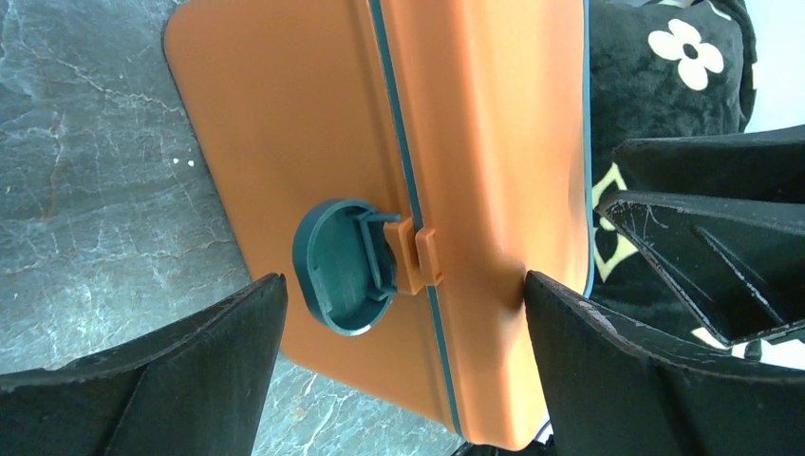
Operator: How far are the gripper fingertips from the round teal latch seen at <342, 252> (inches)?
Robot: Approx. 1.0 in
